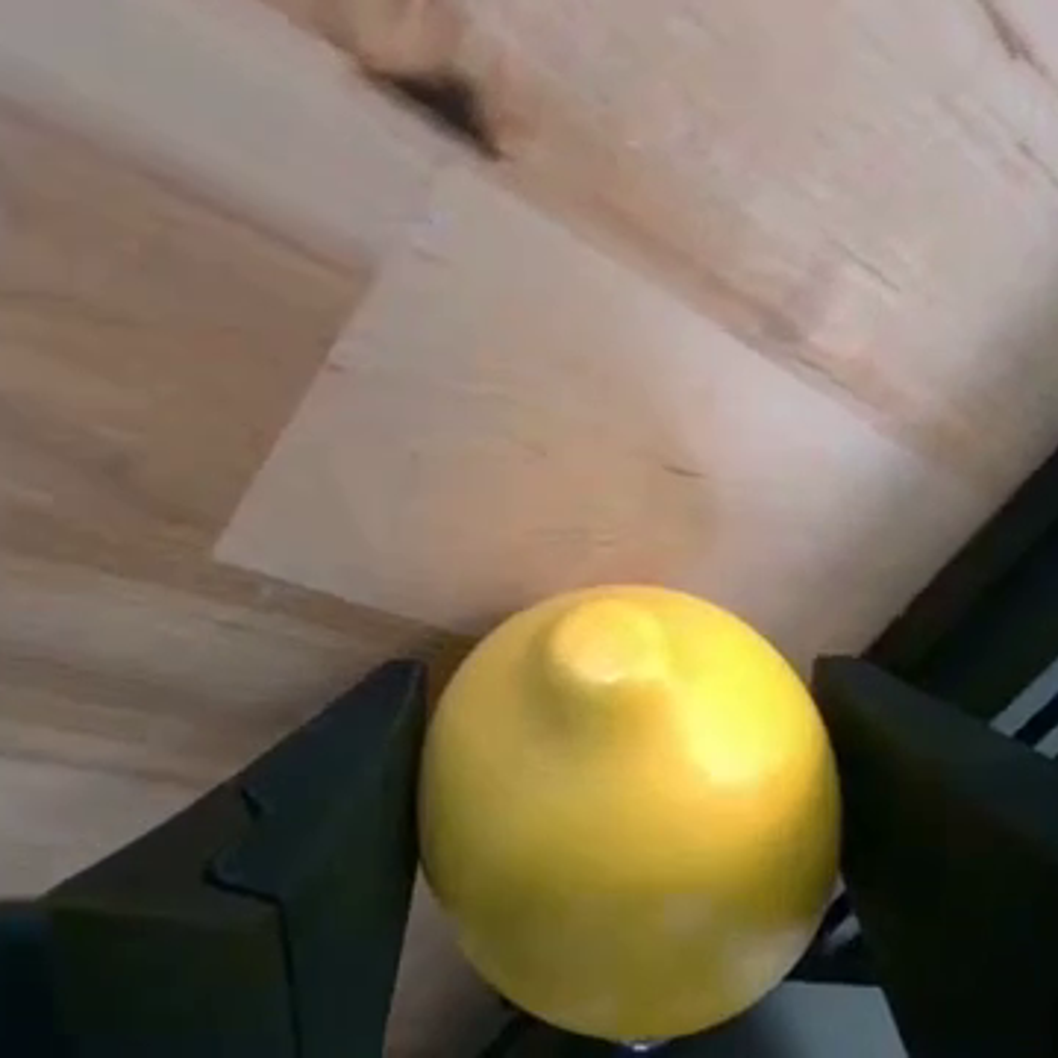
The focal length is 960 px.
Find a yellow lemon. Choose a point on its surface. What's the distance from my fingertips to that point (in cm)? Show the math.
Where the fingertips would meet: at (634, 693), depth ≈ 10.9 cm
Yellow lemon: at (630, 765), depth ≈ 8.7 cm
Forward = object depth - fingertip depth = 8.7 - 10.9 = -2.2 cm
Right of the fingertips ≈ -0.3 cm
Down from the fingertips ≈ 0.3 cm
Distance = √(forward² + right² + down²) = √((-2.2)² + (-0.3)² + 0.3²) = 2.2 cm
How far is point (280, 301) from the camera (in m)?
0.10
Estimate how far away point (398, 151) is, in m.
0.09
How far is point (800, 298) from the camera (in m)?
0.11
